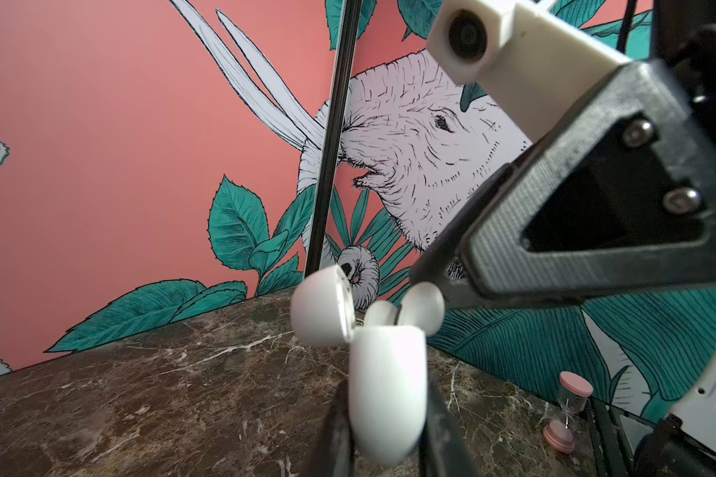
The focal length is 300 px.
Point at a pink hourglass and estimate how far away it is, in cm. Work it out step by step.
Position in the image: (574, 391)
Opposite edges: (555, 448), (578, 375)
Size in pixels = √((578 - 555)² + (448 - 375)²) = 77 px
True size ≈ 11.1 cm
Distance from the camera = focal length × true size / size in pixels = 300 × 11.1 / 77 = 43.2 cm
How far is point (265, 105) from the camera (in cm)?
68.2
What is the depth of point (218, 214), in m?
0.642
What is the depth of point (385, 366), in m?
0.071
